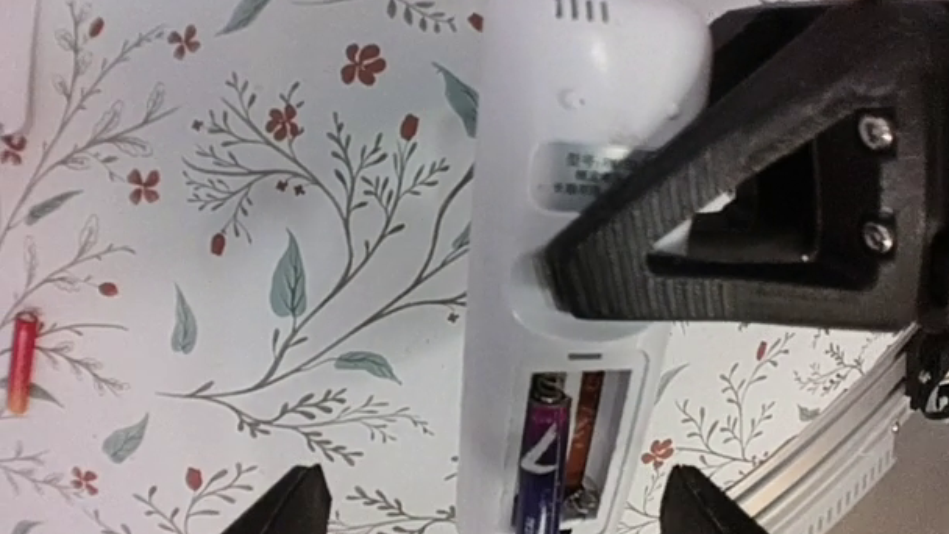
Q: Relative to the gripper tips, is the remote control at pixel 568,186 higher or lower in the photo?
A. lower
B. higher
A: B
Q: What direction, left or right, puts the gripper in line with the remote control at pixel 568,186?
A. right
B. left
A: A
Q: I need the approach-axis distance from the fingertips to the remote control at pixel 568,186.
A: 2.1cm
